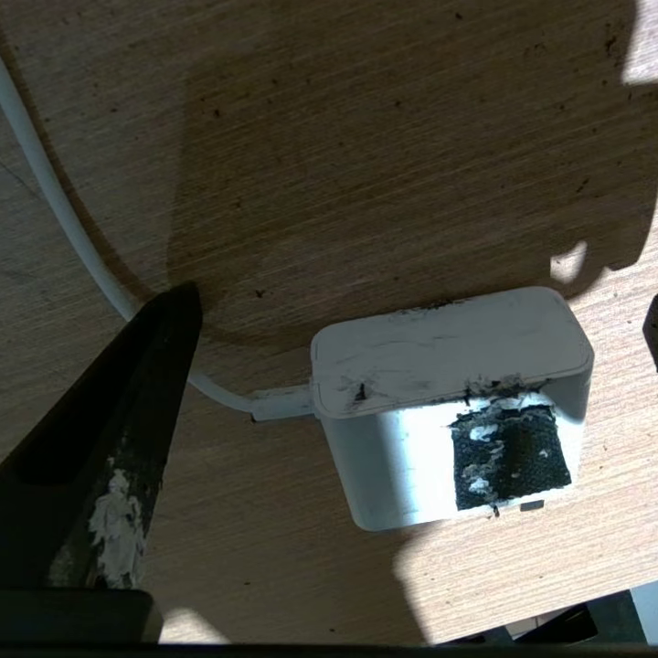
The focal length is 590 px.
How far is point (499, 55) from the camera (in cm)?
11.0
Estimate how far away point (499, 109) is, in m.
0.117
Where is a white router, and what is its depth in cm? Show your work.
Position in the image: (450, 385)
Endpoints: (326, 434), (588, 385)
Apparent size = sqrt((588 - 326)^2 + (434 - 385)^2) = 267 px
Real size ≈ 5.2 cm
Depth = focal length * real size / apparent size = 590 * 5.2 / 267 = 11.5 cm
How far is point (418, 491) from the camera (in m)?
0.126
